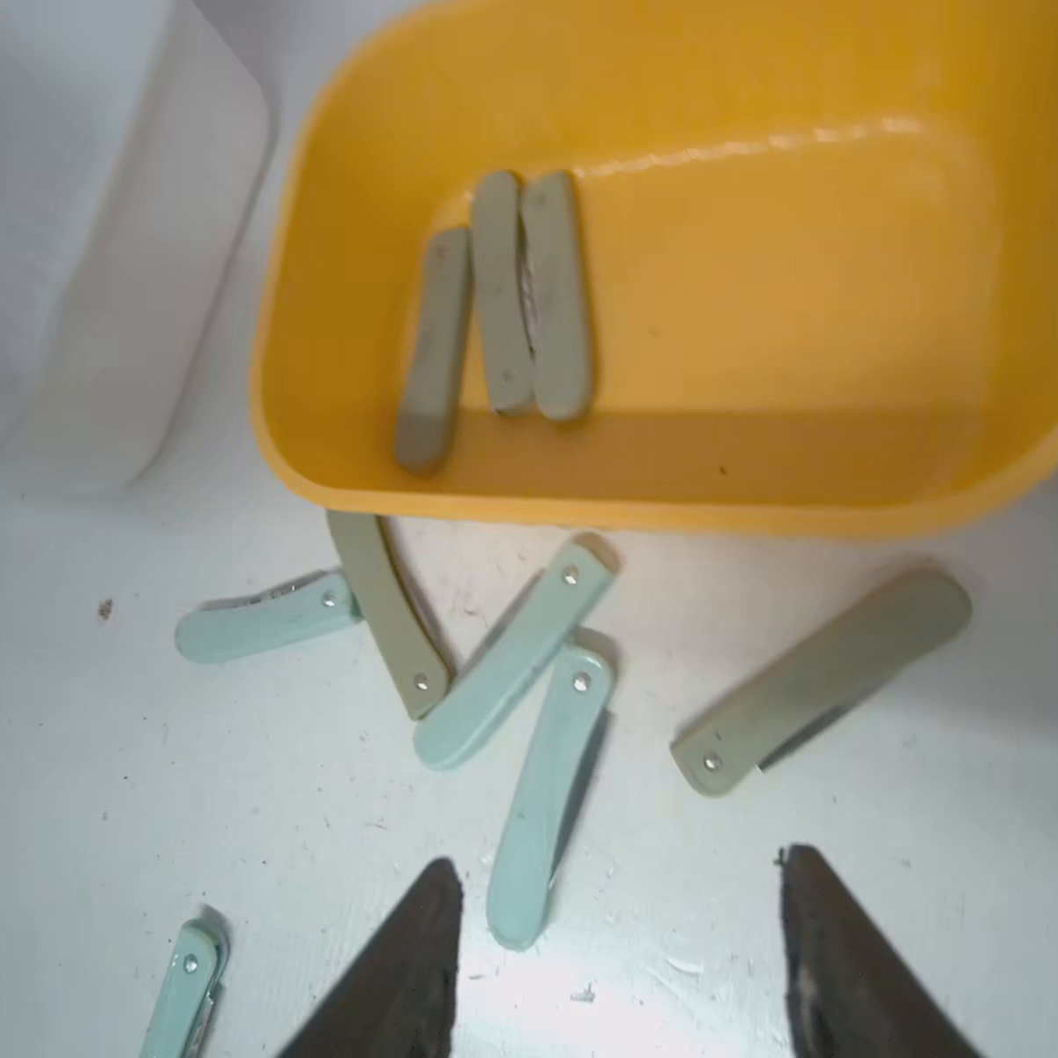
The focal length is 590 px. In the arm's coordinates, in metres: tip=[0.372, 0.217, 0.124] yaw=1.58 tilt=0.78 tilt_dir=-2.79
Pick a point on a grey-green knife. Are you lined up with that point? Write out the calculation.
Grey-green knife: at (823, 681)
Spot straight below the gripper: (678, 796)
Offset right in the picture ~ 0.045 m
Offset up in the picture ~ 0.034 m
Picture right, in the arm's axes = (cos(yaw), sin(yaw)) = (cos(1.58), sin(1.58)) = (-0.009, 1.000)
Picture up, in the arm's axes = (-sin(yaw), cos(yaw)) = (-1.000, -0.009)
Move = offset right * picture right + offset up * picture up = 0.045 * (-0.009, 1.000) + 0.034 * (-1.000, -0.009) = (-0.034, 0.045) m
New position = tip + move = (0.372, 0.217) + (-0.034, 0.045) = (0.338, 0.262) m
Length of the move = sqrt((-0.034)**2 + 0.045**2) = 0.056 m
Lined up (within 0.02 m)? 0.056 >= 0.02, so no
